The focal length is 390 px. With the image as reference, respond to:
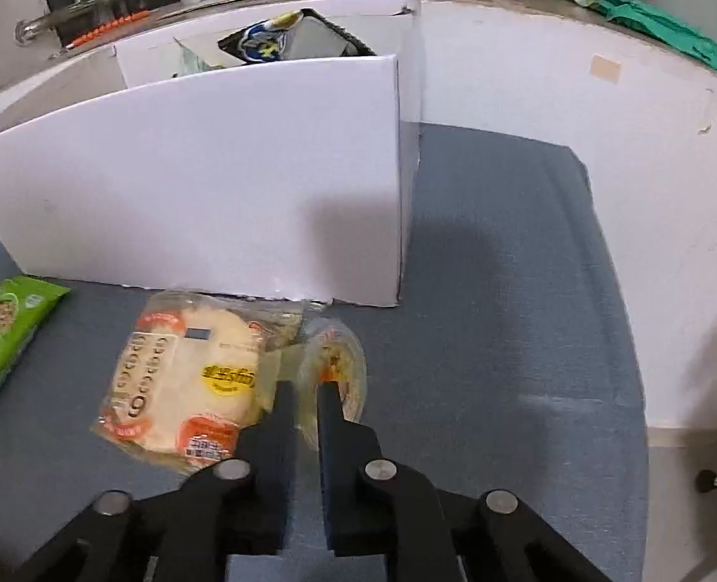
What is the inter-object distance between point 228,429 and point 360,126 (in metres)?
0.119

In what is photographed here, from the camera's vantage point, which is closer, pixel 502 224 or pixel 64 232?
pixel 64 232

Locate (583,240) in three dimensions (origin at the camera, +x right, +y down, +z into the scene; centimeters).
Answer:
(14.5, -3.2, 21.8)

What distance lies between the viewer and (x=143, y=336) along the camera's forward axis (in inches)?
6.38

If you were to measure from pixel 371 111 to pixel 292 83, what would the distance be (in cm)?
2.6

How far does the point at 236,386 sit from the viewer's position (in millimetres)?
145

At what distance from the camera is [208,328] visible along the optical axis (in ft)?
0.526

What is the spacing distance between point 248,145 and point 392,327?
0.103 meters

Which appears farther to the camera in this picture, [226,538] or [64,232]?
[64,232]

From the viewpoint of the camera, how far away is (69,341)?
0.585 ft

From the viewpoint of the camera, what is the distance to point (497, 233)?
0.732 ft

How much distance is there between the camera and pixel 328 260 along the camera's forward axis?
0.556ft

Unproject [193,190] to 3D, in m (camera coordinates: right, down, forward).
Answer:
(-0.067, -0.042, 0.146)

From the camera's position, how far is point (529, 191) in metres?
0.253

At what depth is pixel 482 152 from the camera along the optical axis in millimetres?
289

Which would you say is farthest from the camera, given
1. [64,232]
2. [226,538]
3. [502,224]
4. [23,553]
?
[502,224]

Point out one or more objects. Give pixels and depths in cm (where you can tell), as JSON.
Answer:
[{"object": "small clear jelly cup", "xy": [339, 364]}, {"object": "wrapped bread bun", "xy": [184, 383], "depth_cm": 14.5}, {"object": "white box", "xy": [197, 199], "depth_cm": 15.0}]

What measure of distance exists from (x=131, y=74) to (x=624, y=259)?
1.855ft
